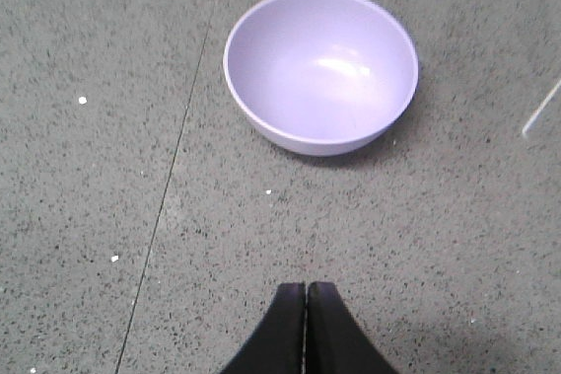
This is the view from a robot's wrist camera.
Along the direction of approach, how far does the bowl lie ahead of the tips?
~29.7 cm.
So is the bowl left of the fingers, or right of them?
Right.
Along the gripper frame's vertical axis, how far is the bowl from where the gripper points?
2.5 cm up.
